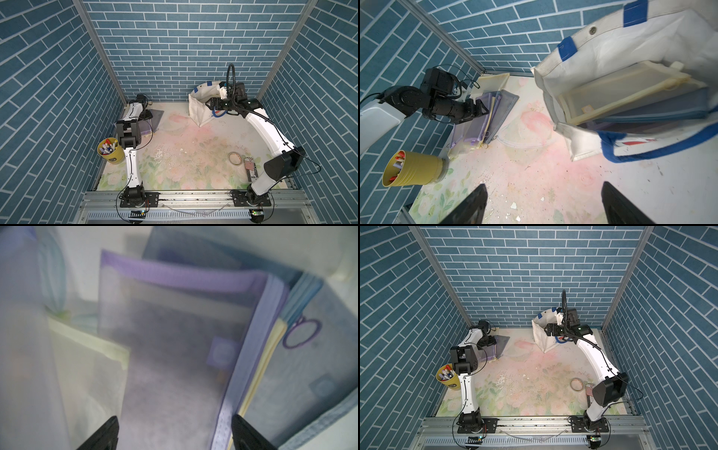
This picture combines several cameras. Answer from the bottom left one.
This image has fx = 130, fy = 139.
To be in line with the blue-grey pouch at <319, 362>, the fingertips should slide 12.7 centimetres right.
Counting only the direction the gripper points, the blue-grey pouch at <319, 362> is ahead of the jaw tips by 3.0 centimetres.
